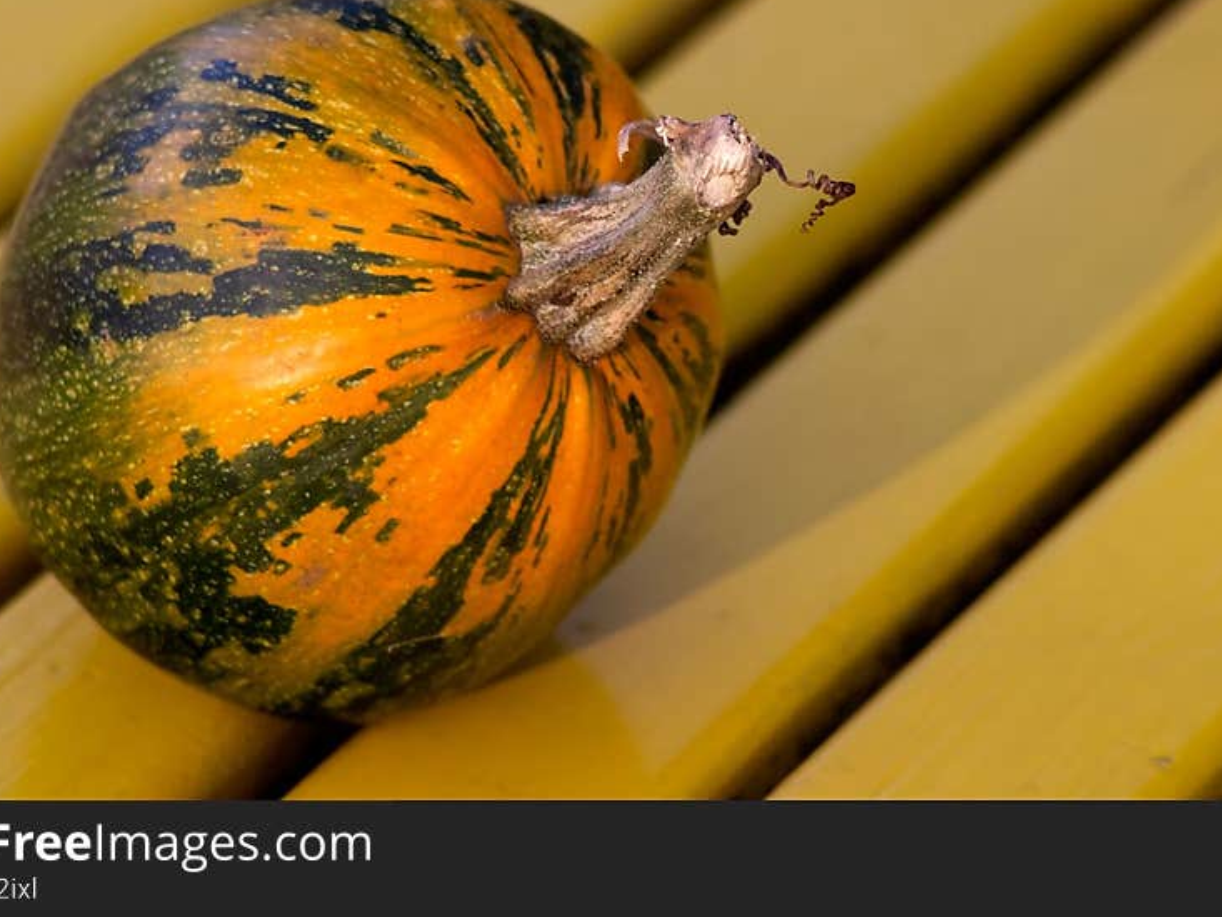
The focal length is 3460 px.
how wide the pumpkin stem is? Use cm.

2.0 centimeters

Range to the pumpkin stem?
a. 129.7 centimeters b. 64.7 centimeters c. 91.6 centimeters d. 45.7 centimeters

d. 45.7 centimeters

